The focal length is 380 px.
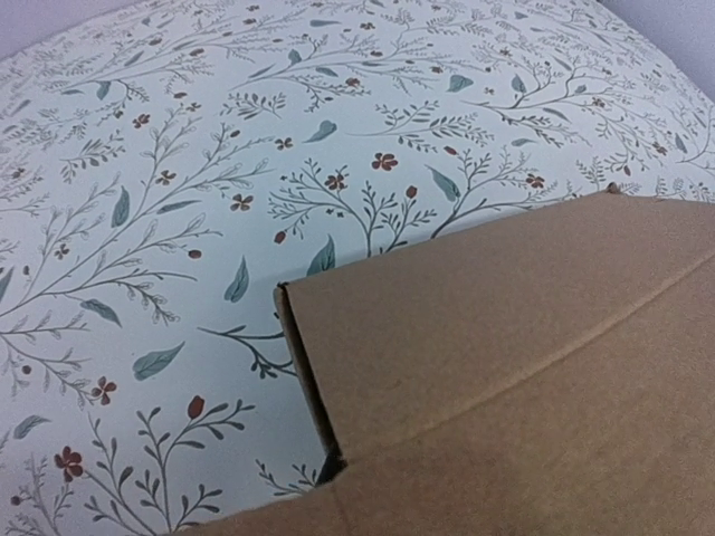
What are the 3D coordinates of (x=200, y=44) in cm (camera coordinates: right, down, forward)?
(-15.4, -22.0, 32.0)

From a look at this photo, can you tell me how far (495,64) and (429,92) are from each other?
9.5 cm

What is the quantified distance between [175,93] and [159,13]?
0.220 metres

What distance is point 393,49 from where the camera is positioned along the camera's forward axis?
313mm

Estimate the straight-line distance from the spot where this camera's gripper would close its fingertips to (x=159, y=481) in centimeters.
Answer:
11.4

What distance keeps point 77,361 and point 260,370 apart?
0.107 m

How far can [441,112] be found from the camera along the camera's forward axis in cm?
26.7

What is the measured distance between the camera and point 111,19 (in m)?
0.379

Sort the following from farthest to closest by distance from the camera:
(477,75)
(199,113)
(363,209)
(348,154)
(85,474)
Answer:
(477,75), (199,113), (348,154), (363,209), (85,474)

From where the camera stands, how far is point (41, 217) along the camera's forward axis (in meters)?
0.213

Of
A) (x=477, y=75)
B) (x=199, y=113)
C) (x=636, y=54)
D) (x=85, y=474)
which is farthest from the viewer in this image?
(x=636, y=54)

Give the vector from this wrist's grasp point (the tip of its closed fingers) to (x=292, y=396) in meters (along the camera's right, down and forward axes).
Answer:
(-0.029, 0.009, 0.073)

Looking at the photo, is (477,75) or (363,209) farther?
(477,75)

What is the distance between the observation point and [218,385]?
16.7 cm

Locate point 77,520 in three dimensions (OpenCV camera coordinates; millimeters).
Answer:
(-138, 129, 124)

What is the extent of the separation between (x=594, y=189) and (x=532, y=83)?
0.423ft

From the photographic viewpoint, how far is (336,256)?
203 mm

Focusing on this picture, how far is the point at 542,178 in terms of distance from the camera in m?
0.239

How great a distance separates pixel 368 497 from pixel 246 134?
24.2cm

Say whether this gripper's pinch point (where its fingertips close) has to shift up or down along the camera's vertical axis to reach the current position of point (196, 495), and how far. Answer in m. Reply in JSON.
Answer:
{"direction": "down", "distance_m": 0.052}

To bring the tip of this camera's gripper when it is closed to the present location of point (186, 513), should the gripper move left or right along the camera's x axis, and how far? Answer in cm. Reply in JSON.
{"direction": "left", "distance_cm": 7.6}

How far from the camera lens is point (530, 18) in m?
0.385

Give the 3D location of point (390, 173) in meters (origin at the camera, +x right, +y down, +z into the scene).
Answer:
(0.023, -0.056, 0.233)

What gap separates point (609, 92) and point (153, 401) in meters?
0.466

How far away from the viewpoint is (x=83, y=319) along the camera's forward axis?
0.178m

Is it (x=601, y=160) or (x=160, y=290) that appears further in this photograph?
(x=601, y=160)

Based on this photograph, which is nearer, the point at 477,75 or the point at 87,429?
the point at 87,429
